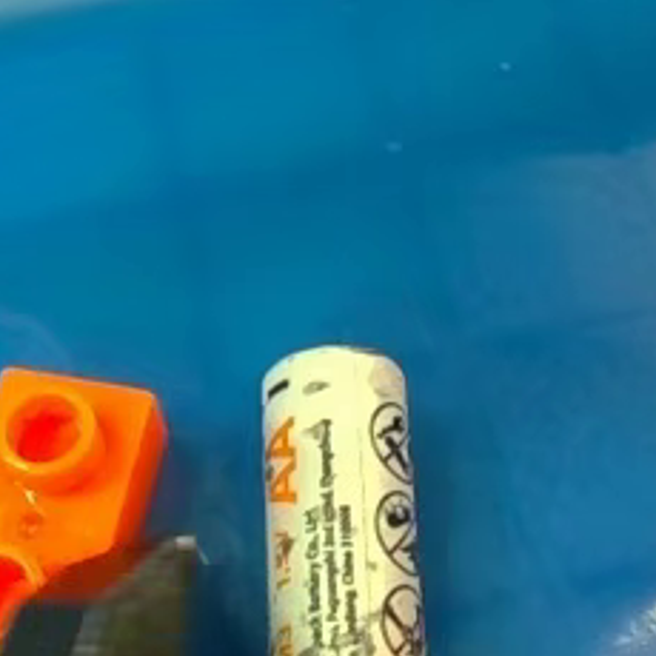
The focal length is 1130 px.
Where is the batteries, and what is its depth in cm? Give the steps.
Position in the image: (343, 623)
Endpoints: (270, 624), (421, 621)
Size in the image = sqrt((421 - 270)**2 + (624 - 621)**2) = 151 px
Real size ~ 1.4 cm
Depth = focal length * real size / size in the image = 1130 * 1.4 / 151 = 10.5 cm
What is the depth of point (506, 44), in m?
0.14
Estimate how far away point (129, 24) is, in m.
0.15
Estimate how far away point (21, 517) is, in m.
0.11
